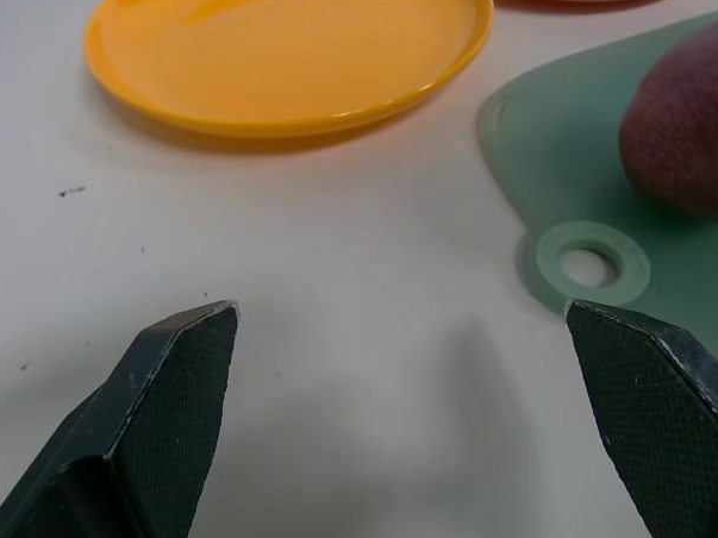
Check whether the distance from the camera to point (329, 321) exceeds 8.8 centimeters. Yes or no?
yes
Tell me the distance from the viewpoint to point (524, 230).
Around 16 centimeters.
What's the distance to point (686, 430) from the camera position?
6 centimeters.
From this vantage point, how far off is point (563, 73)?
Close to 22 centimeters.
